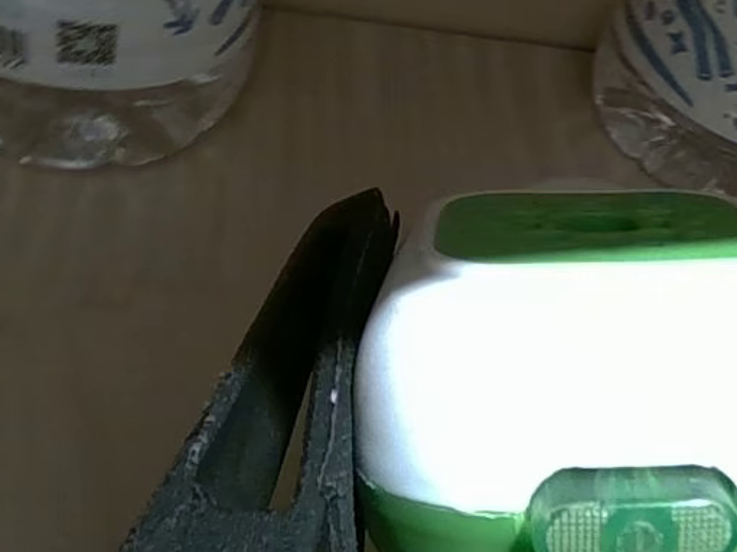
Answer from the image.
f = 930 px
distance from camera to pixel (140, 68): 6.7 inches
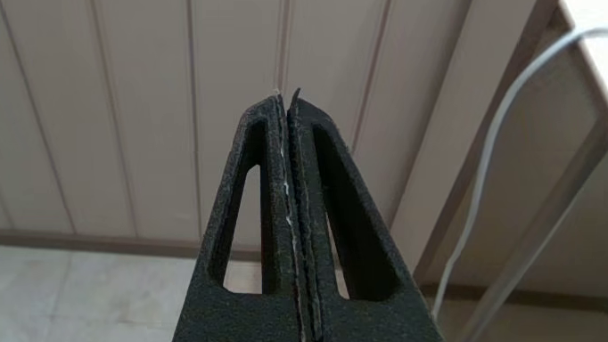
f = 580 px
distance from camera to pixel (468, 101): 25.2 inches
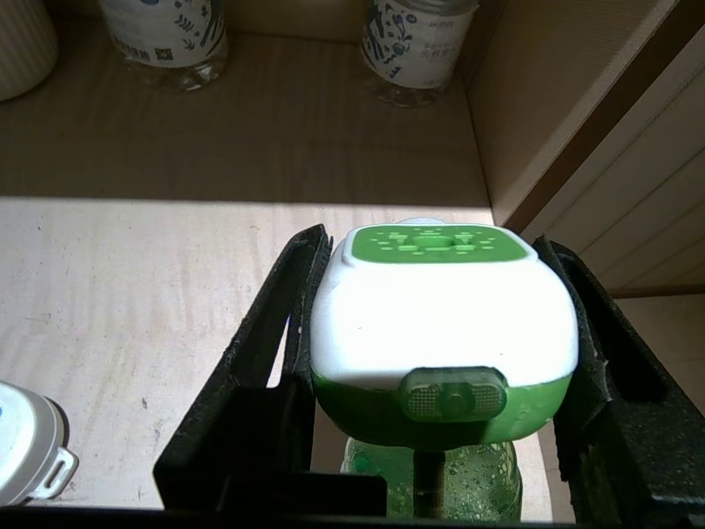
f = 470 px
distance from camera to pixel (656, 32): 6.5 inches
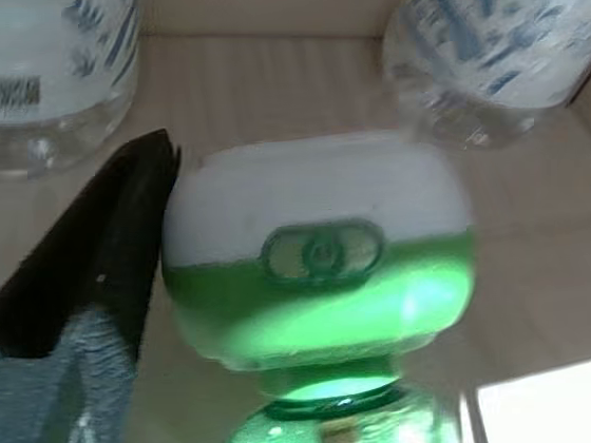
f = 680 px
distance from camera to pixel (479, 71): 8.4 inches
